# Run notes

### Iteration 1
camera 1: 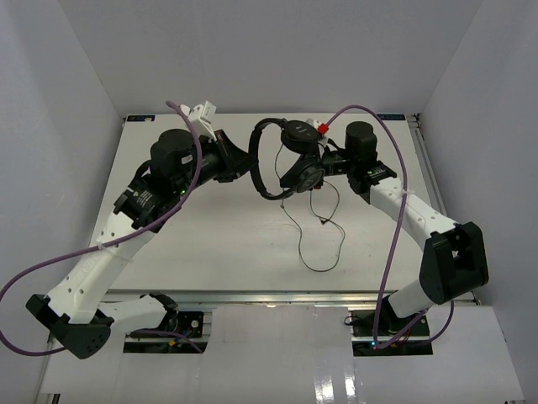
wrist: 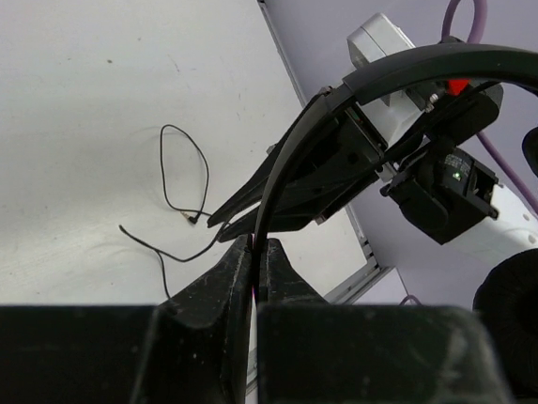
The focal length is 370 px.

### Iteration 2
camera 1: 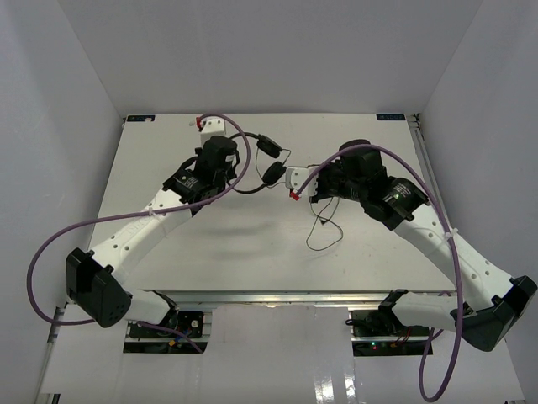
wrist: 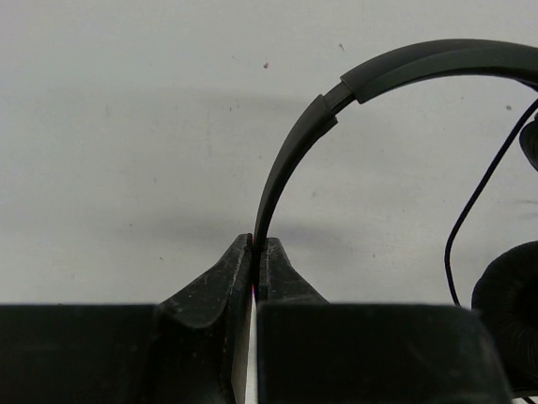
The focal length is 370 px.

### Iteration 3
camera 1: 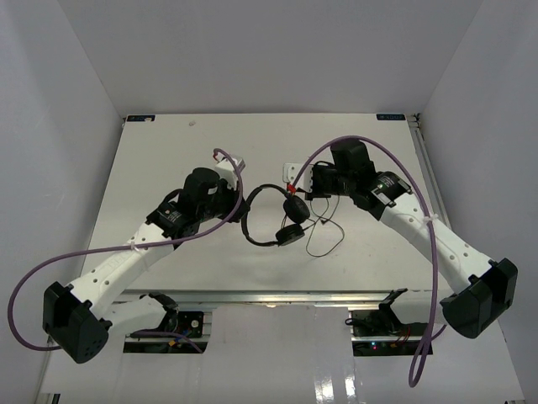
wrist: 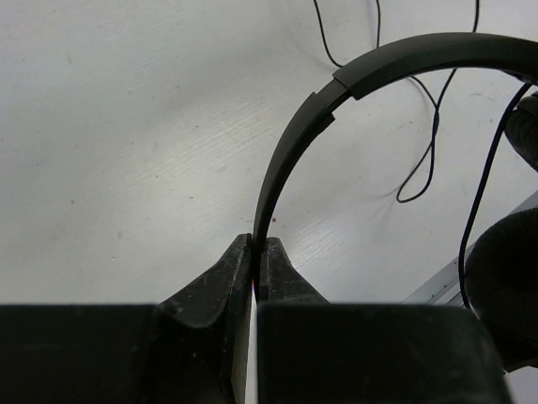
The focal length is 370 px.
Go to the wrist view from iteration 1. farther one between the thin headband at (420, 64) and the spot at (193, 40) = The spot at (193, 40).
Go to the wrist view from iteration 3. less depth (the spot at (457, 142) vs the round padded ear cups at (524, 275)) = The round padded ear cups at (524, 275).
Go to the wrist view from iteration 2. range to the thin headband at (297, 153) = 111mm.
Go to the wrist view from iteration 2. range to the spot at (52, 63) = 411mm.
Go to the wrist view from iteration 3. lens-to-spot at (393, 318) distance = 34mm.
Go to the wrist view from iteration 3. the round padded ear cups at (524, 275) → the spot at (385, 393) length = 172mm.
